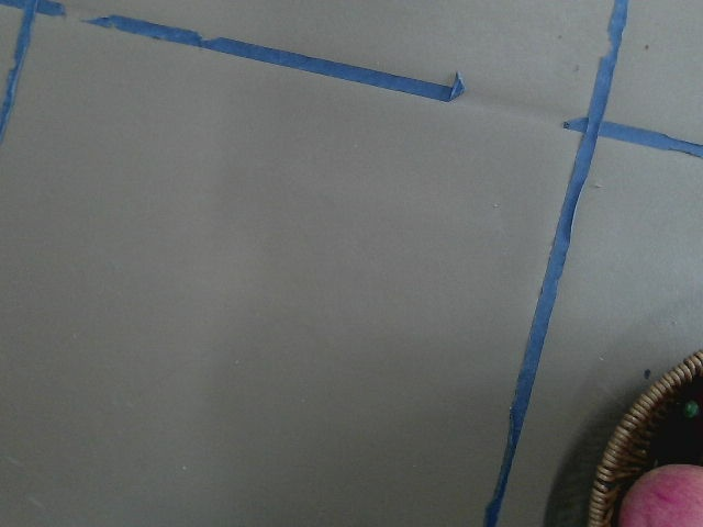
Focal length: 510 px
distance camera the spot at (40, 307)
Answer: 35.8 cm.
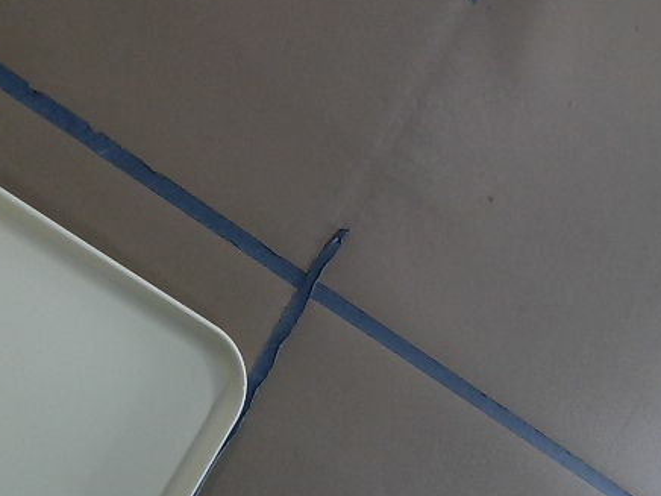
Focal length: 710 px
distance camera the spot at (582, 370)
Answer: 47.2 cm.
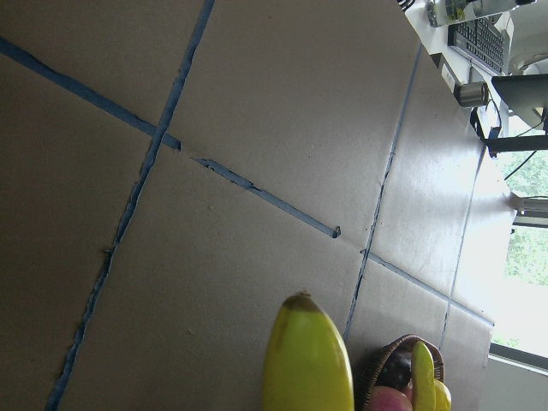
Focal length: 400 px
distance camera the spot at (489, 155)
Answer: 104.8 cm.
